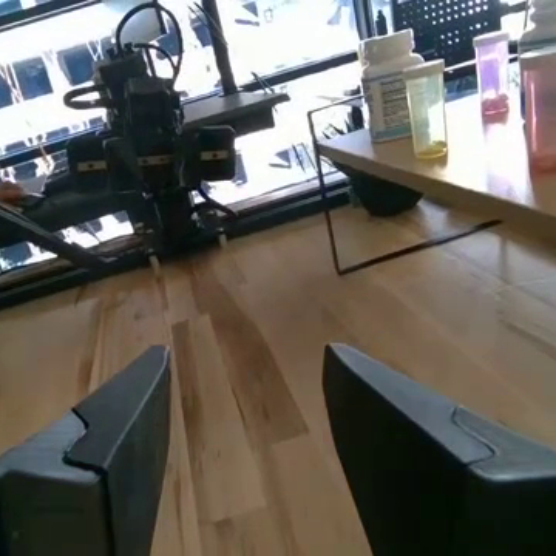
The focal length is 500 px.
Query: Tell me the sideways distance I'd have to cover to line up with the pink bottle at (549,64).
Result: Right: 16.0 centimetres
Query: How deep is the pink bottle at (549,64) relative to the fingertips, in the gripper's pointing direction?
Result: 17.5 centimetres
